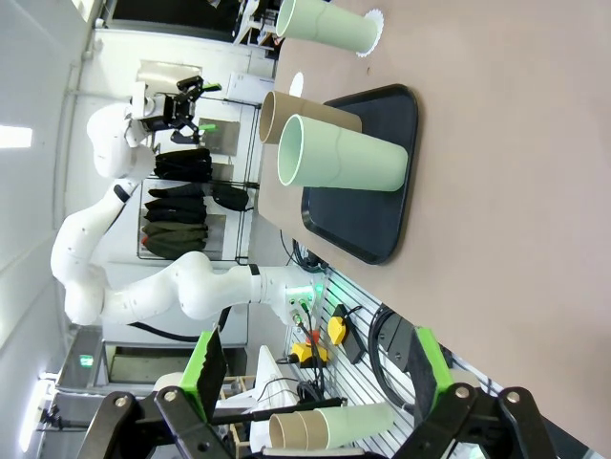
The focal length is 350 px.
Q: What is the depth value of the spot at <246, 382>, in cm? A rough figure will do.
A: 342 centimeters.
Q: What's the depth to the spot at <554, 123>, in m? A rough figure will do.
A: 0.25 meters.
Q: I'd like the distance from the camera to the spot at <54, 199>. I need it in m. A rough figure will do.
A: 3.33 meters.
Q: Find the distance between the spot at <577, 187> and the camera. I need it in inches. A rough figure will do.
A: 9 inches.
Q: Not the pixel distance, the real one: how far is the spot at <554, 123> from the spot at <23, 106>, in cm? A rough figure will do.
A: 352 centimeters.
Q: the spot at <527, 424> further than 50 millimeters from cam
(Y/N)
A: Y.
